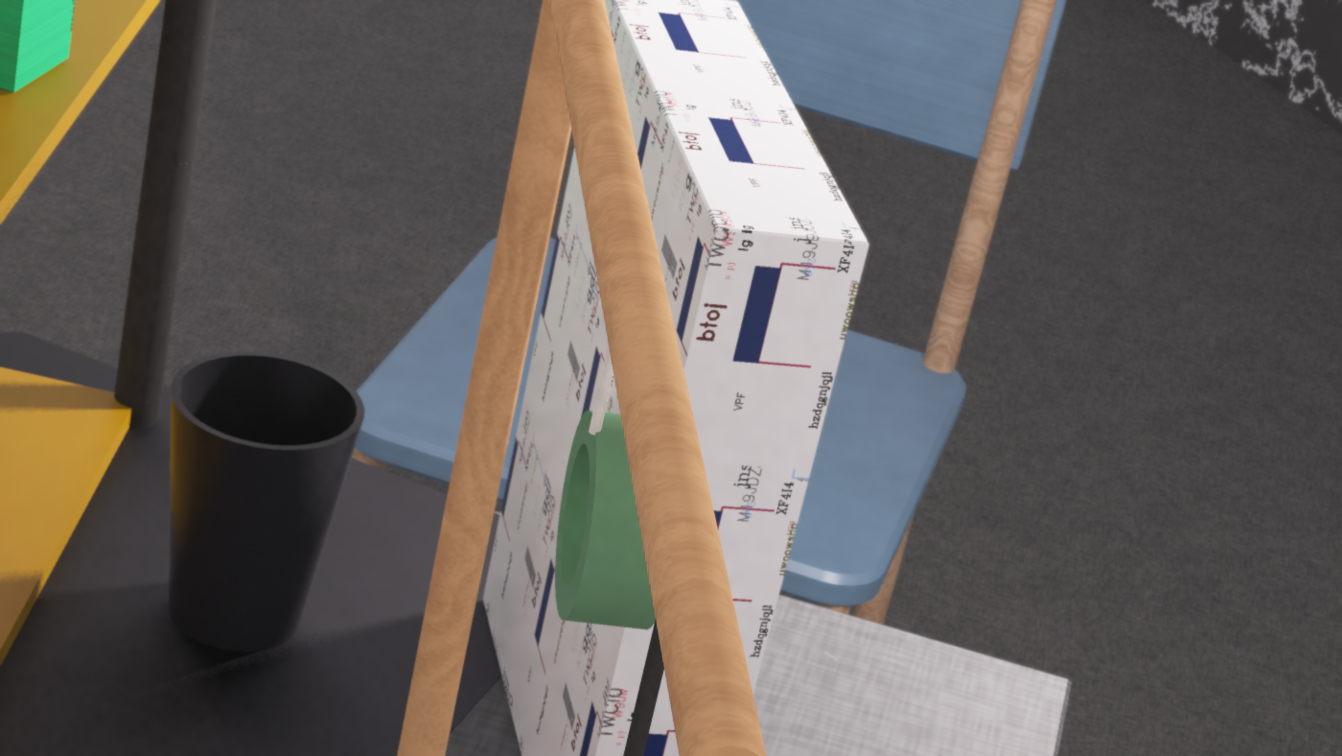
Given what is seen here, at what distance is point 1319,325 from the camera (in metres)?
3.973

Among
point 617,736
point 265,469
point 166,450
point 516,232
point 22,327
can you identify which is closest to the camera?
point 516,232

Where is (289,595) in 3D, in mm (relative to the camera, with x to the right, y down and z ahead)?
(-146, 83, 1145)

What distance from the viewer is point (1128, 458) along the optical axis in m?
3.528

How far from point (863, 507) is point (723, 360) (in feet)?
4.613

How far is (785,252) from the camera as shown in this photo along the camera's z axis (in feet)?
3.071

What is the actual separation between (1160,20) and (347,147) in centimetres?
165.0

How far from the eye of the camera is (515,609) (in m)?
1.157

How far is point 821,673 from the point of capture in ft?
4.003

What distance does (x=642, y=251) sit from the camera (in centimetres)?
63.2

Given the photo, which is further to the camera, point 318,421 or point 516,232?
point 318,421

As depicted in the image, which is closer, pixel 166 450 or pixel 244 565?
pixel 244 565

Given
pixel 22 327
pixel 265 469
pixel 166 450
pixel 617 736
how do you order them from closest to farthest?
pixel 617 736 < pixel 265 469 < pixel 166 450 < pixel 22 327

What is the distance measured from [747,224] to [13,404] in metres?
0.447

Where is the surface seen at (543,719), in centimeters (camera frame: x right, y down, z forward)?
(-4.7, 12.5, 109.7)

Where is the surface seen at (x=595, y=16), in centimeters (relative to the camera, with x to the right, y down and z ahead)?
(-1.9, -9.0, 74.6)

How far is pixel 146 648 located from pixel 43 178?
2.543m

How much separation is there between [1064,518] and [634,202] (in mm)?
2757

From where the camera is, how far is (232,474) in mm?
1103

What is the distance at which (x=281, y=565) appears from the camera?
1.131 m

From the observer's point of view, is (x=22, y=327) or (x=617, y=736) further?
(x=22, y=327)

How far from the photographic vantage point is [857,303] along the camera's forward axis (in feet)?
12.298

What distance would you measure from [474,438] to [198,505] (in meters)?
0.305
